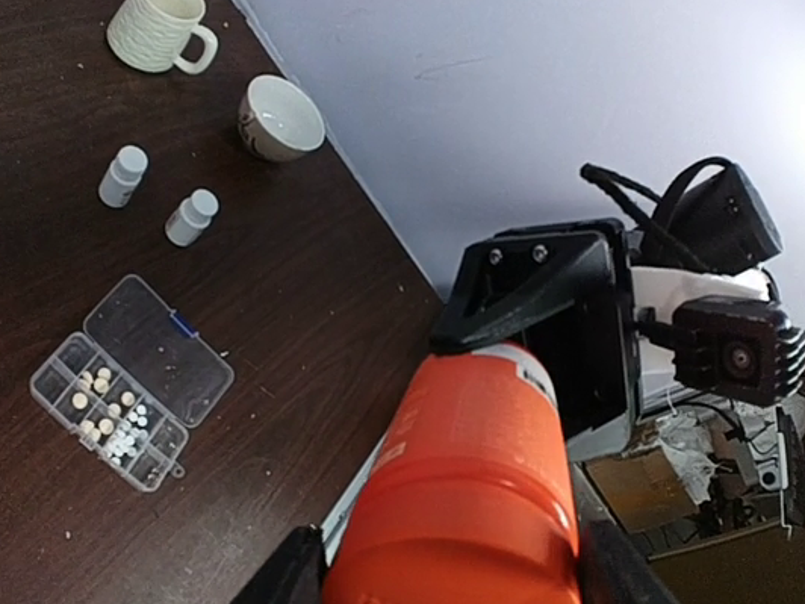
Work out how far the gripper fingertips are from the cap at (454, 575). Roughly is fine. Tell me briefly.
19 mm.
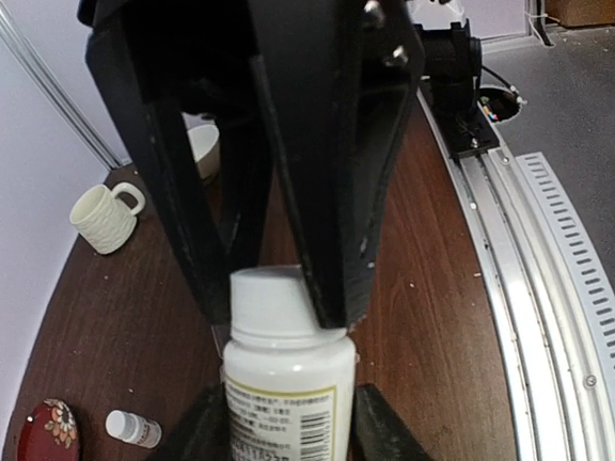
Work out how far the gripper fingertips are from the cap. Roughly is fine. Tell me briefly.
42 mm.
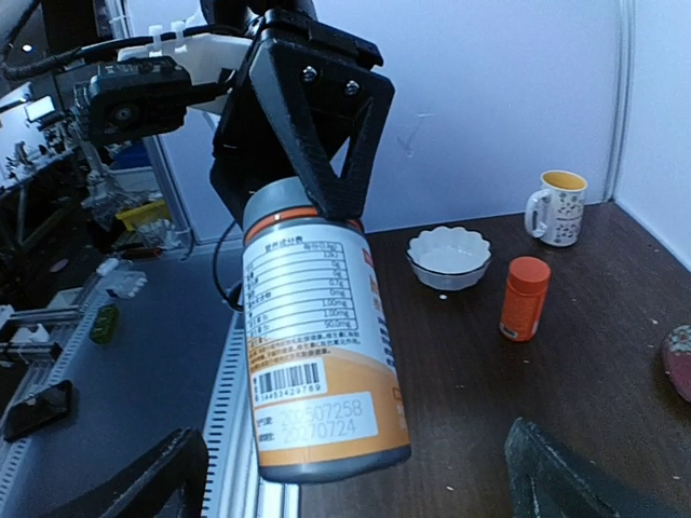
Work out how far the gripper fingertips are from the small orange bottle. Roughly is fine. Tell me briefly.
377 mm.
